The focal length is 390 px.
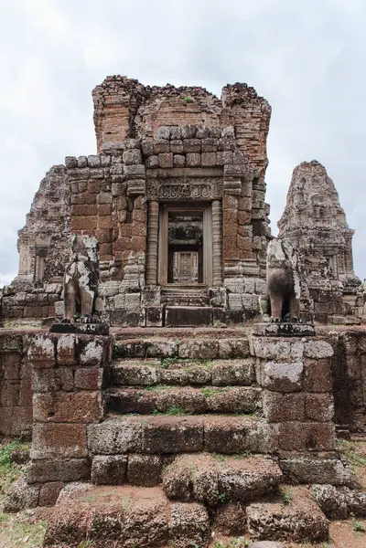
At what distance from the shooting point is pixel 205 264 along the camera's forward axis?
381 inches

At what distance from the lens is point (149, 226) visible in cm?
957

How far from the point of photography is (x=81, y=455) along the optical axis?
158 inches

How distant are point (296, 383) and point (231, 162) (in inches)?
252

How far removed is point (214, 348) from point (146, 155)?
19.5 feet

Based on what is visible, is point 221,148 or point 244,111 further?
point 244,111

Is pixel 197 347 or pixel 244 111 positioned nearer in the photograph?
pixel 197 347

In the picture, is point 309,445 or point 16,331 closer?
point 309,445

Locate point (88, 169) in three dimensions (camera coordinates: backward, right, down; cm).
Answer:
(-988, -241, -267)

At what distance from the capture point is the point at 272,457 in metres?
3.95

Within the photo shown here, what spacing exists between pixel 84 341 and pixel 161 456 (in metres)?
1.45

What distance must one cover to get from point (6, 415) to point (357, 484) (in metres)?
4.34

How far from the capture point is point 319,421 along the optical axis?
410cm

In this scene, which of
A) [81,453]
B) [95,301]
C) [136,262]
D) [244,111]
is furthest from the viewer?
[244,111]

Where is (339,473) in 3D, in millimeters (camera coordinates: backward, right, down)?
(-3936, 1583, 2029)

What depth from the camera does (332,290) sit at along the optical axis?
13047mm

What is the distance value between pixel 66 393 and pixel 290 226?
2808 centimetres

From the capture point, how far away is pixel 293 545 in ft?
10.3

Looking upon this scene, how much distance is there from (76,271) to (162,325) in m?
3.48

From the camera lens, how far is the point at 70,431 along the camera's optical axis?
408 cm

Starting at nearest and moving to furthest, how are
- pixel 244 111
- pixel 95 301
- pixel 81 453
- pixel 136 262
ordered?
pixel 81 453, pixel 95 301, pixel 136 262, pixel 244 111

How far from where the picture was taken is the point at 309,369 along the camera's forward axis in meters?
4.20

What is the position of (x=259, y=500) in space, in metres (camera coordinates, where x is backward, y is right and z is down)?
(-3.49, 0.69, 2.04)
